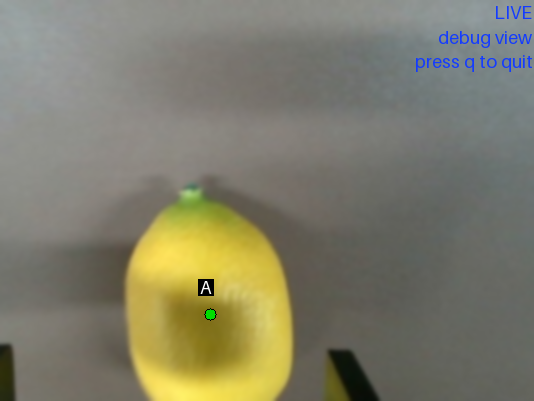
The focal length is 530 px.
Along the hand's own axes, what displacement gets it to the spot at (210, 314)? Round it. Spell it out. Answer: One centimetre right / one centimetre up / two centimetres forward
